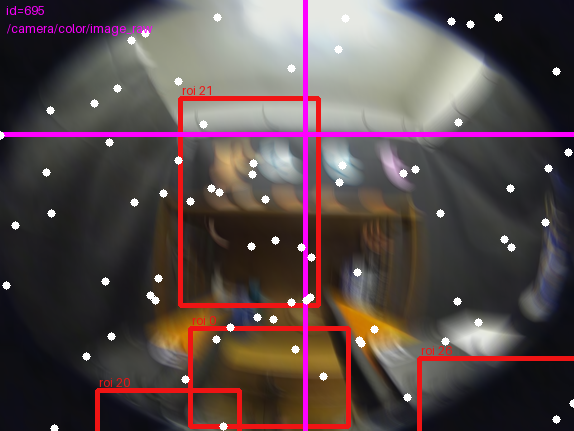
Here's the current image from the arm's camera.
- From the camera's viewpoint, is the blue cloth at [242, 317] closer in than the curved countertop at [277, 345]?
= no
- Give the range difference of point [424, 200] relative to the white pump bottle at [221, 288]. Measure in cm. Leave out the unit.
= 76.6
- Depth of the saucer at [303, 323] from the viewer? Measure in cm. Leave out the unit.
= 54.2
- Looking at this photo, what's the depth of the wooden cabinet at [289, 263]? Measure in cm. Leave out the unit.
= 70.0
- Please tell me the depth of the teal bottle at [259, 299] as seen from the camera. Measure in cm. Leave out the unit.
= 61.2
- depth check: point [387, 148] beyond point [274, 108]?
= no
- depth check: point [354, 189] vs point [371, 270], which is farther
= point [354, 189]
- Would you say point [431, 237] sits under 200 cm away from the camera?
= yes
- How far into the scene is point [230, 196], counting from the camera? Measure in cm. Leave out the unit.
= 155.3
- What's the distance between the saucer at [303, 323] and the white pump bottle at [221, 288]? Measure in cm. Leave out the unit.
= 31.8
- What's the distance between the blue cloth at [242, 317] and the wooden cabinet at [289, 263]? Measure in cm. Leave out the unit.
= 29.1
